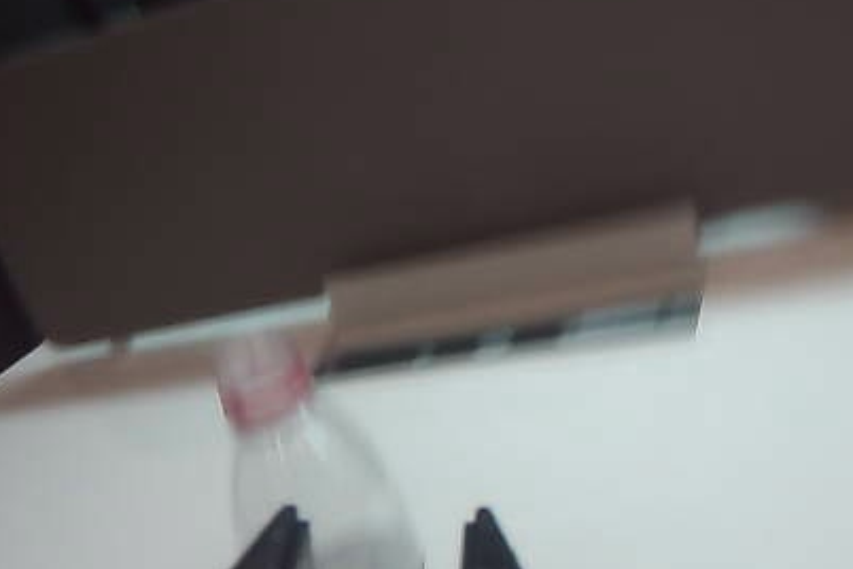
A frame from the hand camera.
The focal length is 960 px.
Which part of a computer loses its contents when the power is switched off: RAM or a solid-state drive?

RAM

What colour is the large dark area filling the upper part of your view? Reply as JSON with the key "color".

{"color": "brown"}

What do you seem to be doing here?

Reaching for or handling a bottle

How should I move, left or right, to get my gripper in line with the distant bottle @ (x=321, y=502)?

left

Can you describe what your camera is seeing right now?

A blurry, tilted view shows a clear bottle with a reddish-pink cap near two dark gripper tips, with a pale surface behind it and a large dark brown area above.

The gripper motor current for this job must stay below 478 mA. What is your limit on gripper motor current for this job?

478 mA

